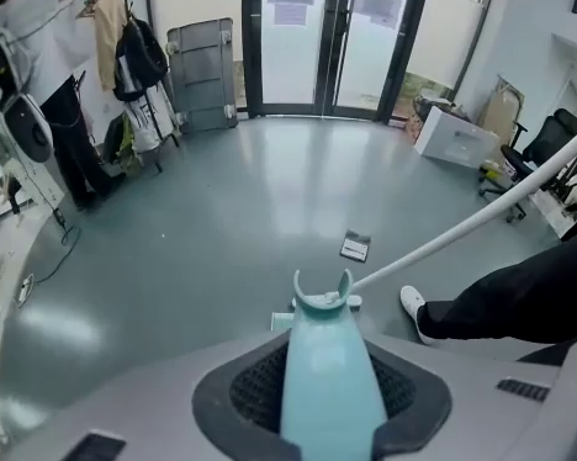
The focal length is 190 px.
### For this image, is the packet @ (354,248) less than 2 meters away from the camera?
Yes

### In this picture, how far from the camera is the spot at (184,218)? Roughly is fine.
1.1 meters

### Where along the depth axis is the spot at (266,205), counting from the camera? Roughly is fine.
1.2 meters

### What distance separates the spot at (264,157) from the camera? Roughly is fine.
1.5 meters

